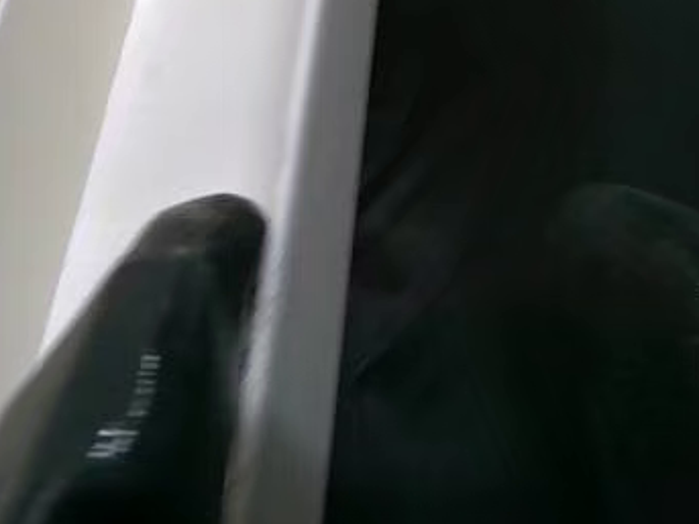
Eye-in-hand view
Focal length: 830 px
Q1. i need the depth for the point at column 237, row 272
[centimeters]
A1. 8

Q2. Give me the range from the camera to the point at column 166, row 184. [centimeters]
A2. 14

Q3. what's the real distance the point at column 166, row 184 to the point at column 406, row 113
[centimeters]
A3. 4

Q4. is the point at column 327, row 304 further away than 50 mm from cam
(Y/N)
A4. Y.

